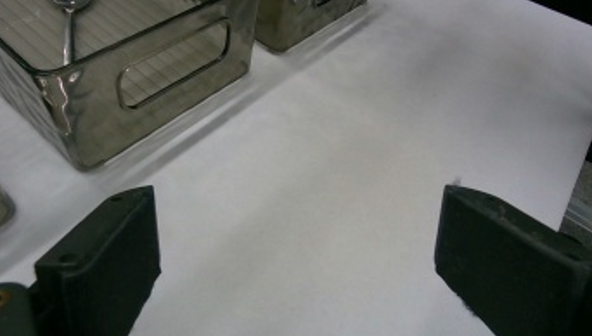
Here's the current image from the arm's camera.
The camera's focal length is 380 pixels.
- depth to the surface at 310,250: 21.7 centimeters
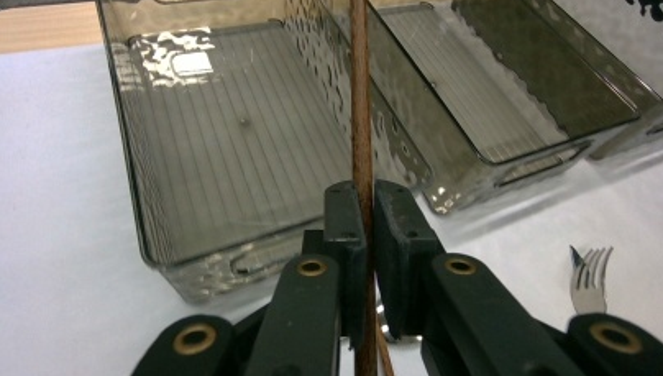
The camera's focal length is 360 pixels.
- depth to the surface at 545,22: 32.3 centimeters
